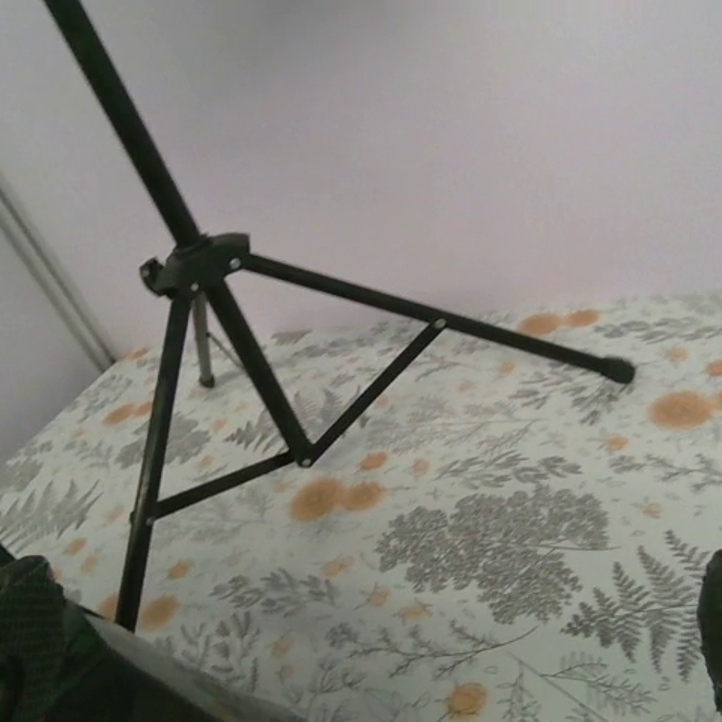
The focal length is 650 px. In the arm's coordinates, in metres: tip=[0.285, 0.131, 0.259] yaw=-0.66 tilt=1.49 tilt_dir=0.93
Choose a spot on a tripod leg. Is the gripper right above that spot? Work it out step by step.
Tripod leg: pixel (181, 304)
Where the gripper would land: below the image
Offset right in the image ≈ -0.157 m
Offset up in the image ≈ 0.312 m
Image right, in the arm's axes = (cos(yaw), sin(yaw)) = (cos(-0.66), sin(-0.66)) = (0.790, -0.613)
Image up, in the arm's axes = (-sin(yaw), cos(yaw)) = (0.613, 0.790)
Move = offset right · image right + offset up · image up = -0.157 · (0.790, -0.613) + 0.312 · (0.613, 0.790) = (0.067, 0.343) m
Goal = tip + move = (0.285, 0.131) + (0.067, 0.343) = (0.352, 0.474) m
Length of the move = √(0.067² + 0.343²) = 0.349 m
Lined up (within 0.02 m)? 0.349 ≥ 0.02, so no
